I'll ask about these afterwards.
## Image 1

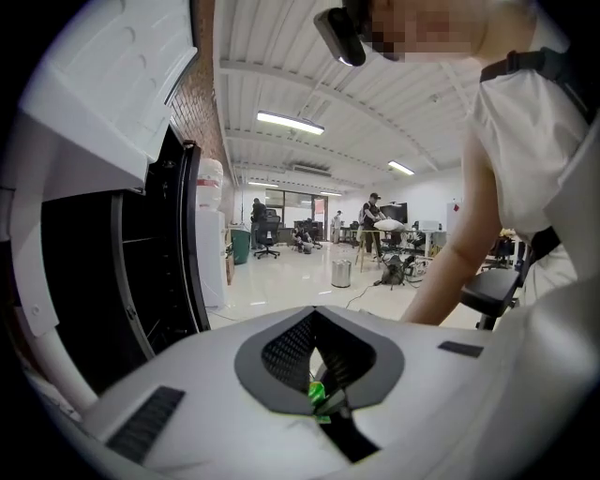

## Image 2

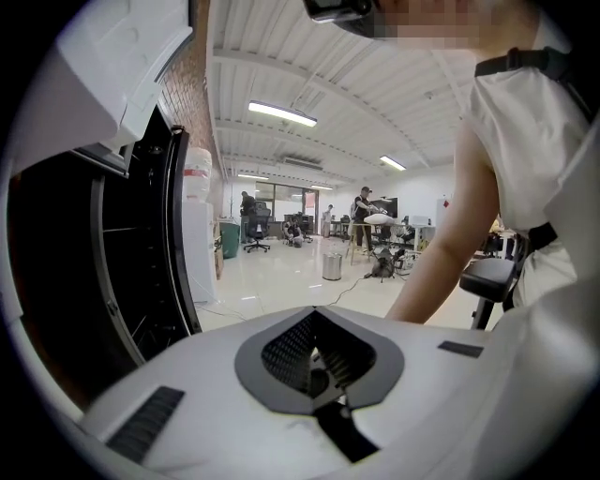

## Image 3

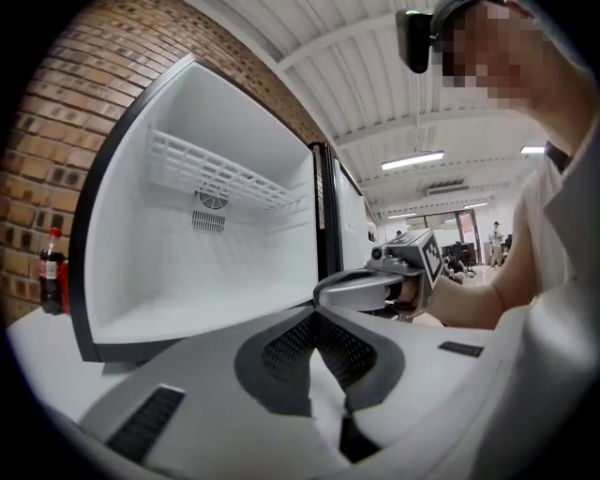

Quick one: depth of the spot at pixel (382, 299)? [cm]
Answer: 15
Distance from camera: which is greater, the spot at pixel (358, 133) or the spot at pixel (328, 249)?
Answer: spot at pixel (358, 133)
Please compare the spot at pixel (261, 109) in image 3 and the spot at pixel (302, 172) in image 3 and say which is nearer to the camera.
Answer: spot at pixel (261, 109) in image 3
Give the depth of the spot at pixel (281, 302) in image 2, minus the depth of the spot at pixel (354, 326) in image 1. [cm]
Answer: 118
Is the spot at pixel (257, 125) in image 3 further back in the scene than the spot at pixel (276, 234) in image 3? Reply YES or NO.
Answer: NO
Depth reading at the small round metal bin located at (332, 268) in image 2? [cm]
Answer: 184
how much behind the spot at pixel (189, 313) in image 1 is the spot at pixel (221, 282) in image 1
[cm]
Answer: 67
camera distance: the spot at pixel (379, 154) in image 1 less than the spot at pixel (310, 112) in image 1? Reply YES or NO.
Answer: NO
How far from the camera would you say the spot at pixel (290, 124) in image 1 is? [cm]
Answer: 209
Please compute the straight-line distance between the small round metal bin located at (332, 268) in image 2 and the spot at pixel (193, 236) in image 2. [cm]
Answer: 158
